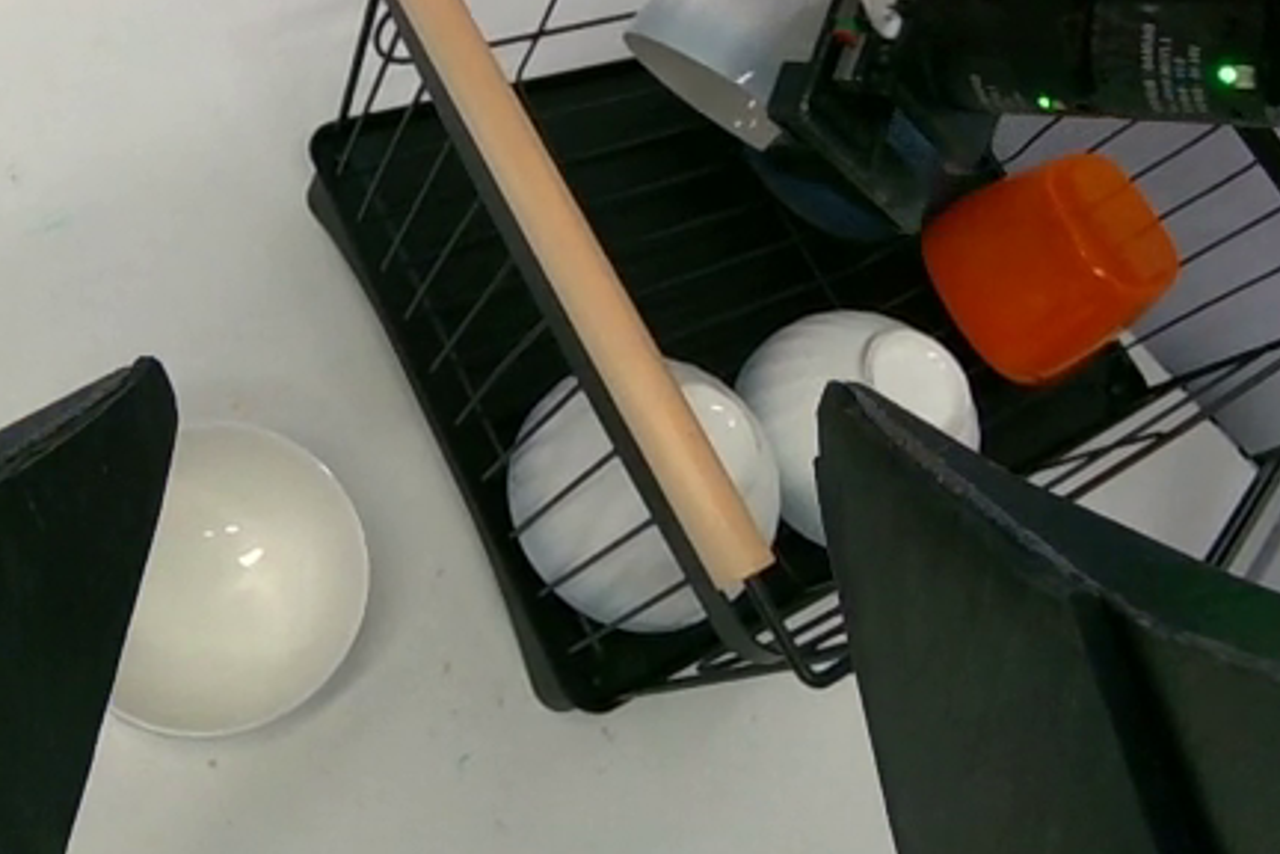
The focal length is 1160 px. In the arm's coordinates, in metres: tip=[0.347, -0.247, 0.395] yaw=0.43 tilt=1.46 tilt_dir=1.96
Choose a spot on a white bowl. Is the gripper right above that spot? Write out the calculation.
White bowl: at (250, 609)
Going straight down, the gripper lands at: (195, 796)
Gap right in the picture ≈ 0.008 m
Gap up in the picture ≈ 0.068 m
Picture right, in the arm's axes = (cos(yaw), sin(yaw)) = (cos(0.43), sin(0.43)) = (0.909, 0.417)
Picture up, in the arm's axes = (-sin(yaw), cos(yaw)) = (-0.417, 0.909)
Move = gap right * picture right + gap up * picture up = 0.008 * (0.909, 0.417) + 0.068 * (-0.417, 0.909) = (-0.021, 0.065) m
Goal = tip + move = (0.347, -0.247) + (-0.021, 0.065) = (0.326, -0.182) m
Distance to move = sqrt((-0.021)^2 + 0.065^2) = 0.068 m
Lined up (within 0.02 m)? 0.068 >= 0.02, so no
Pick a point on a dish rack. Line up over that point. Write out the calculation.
Dish rack: at (537, 217)
Going straight down, the gripper lands at: (195, 796)
Gap right in the picture ≈ 0.057 m
Gap up in the picture ≈ 0.140 m
Picture right, in the arm's axes = (cos(yaw), sin(yaw)) = (cos(0.43), sin(0.43)) = (0.909, 0.417)
Picture up, in the arm's axes = (-sin(yaw), cos(yaw)) = (-0.417, 0.909)
Move = gap right * picture right + gap up * picture up = 0.057 * (0.909, 0.417) + 0.140 * (-0.417, 0.909) = (-0.007, 0.151) m
Goal = tip + move = (0.347, -0.247) + (-0.007, 0.151) = (0.340, -0.096) m
Distance to move = sqrt((-0.007)^2 + 0.151^2) = 0.151 m
Lined up before the move (within 0.02 m)? 0.151 >= 0.02, so no
